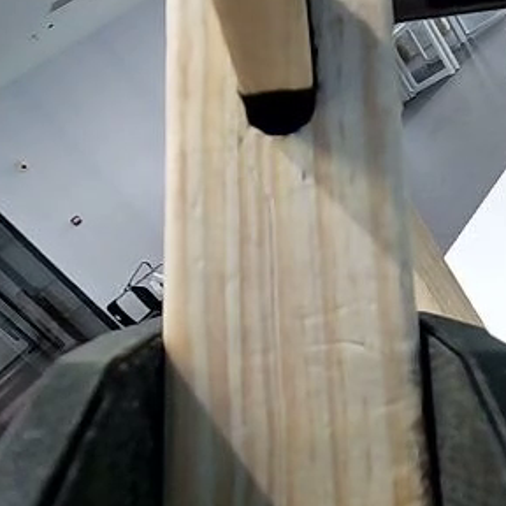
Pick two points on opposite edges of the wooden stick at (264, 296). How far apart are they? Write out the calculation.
Actual size ~ 3.8 cm
Opposite edges: (169, 296), (412, 296)
Apparent size = 412 - 169 = 243 px
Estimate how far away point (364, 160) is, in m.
0.089
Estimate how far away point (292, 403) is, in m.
0.079
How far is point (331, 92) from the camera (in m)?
0.092
